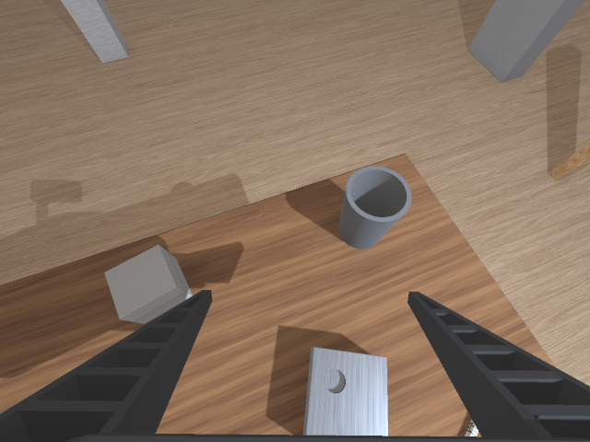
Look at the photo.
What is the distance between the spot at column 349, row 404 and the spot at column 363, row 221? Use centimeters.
Approximately 13.0 cm

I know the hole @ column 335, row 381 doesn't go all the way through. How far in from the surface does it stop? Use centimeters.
Approximately 0.5 cm

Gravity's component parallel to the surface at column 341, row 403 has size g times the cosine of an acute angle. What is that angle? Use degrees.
Approximately 90°

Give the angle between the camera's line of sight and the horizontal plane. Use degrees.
Approximately 64°

